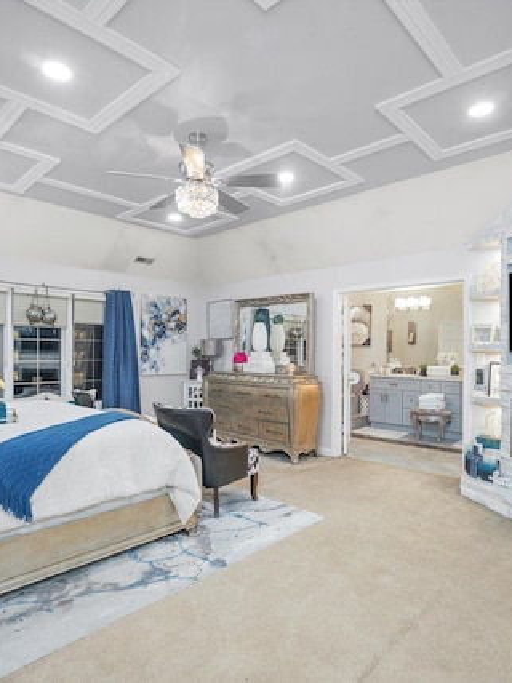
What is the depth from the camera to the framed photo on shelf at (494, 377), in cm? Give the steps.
Opposite edges: (494, 361), (493, 397)
Actual span across the view ≈ 34.4 cm
Span in the image = √((494 − 493)² + (397 − 361)²) = 36 px
Focal length ≈ 440 px
Depth = focal length × actual span ÷ span in the image = 440 × 34.4 ÷ 36 = 420.4 cm
